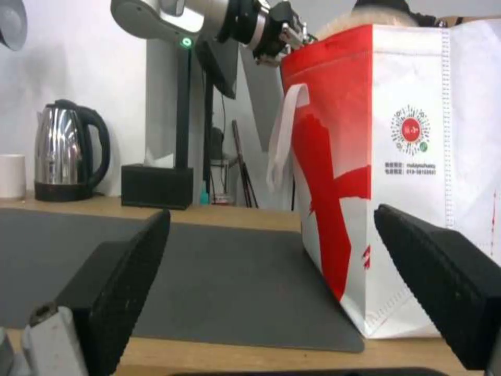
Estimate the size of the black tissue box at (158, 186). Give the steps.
True span: about 21.4 cm
Edges: (121, 184), (192, 189)
Apparent span = sqrt((192 - 121)^2 + (189 - 184)^2) = 71 px
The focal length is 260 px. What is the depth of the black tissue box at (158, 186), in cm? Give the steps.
Distance = focal length * true span / apparent span = 260 * 21.4 / 71 = 78.4 cm
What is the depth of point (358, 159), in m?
0.308
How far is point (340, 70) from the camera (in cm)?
31.7
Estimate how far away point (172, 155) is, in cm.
85.6
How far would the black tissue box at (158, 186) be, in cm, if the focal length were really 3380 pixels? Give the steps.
Distance = focal length * true span / apparent span = 3380 * 21.4 / 71 = 1018.8 cm
